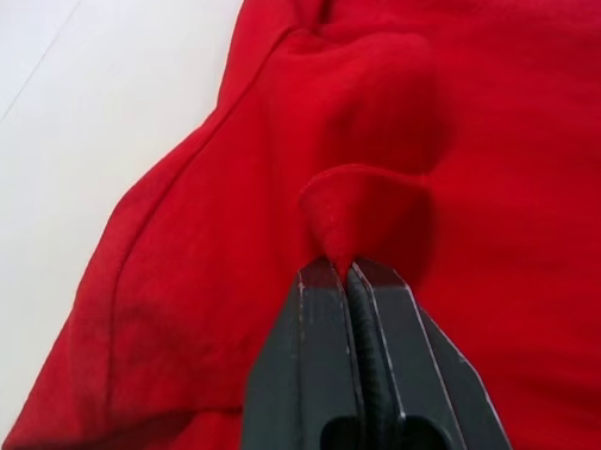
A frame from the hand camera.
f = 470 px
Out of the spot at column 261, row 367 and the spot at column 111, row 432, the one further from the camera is the spot at column 111, row 432.
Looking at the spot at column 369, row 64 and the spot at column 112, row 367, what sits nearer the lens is the spot at column 112, row 367.
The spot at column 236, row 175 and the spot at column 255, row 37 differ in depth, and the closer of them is the spot at column 236, row 175.
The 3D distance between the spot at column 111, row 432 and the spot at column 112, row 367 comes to 1.4 cm.
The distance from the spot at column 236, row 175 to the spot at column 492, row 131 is 7.0 cm.
